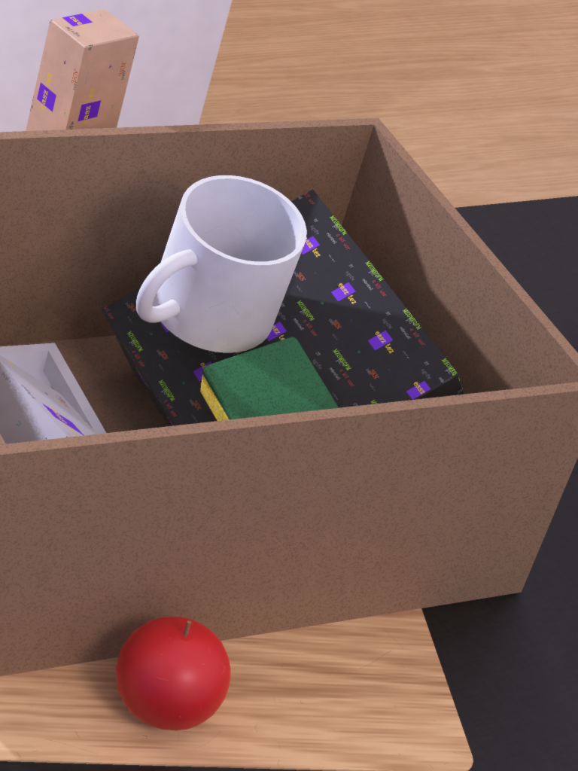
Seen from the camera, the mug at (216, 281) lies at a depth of 4.7 feet.
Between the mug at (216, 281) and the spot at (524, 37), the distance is 9.9 feet.
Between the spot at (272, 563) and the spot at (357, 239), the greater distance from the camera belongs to the spot at (357, 239).
